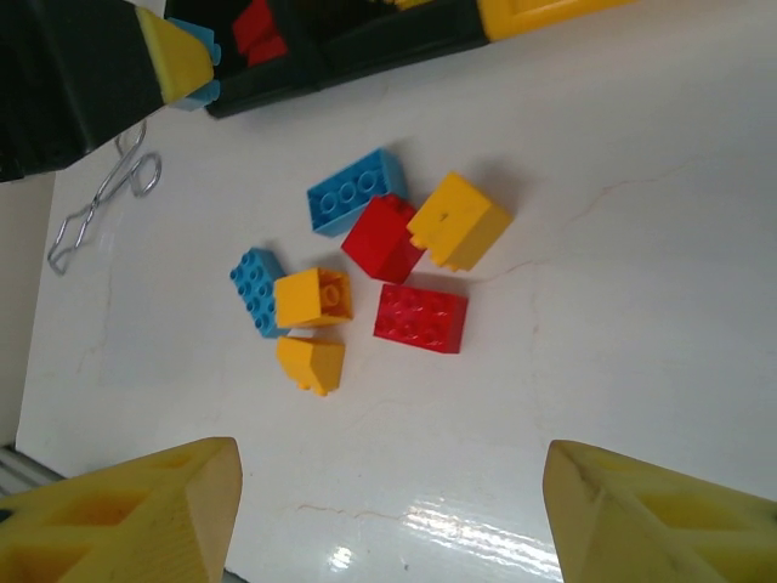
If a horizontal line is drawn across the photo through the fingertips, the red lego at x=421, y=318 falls above it.
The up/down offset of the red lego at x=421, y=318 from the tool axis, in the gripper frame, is 2 inches down.
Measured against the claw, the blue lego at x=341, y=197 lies left.
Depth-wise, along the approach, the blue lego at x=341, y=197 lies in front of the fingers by 9 inches.
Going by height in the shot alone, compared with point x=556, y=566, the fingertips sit higher.
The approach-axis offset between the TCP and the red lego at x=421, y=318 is 6 inches.
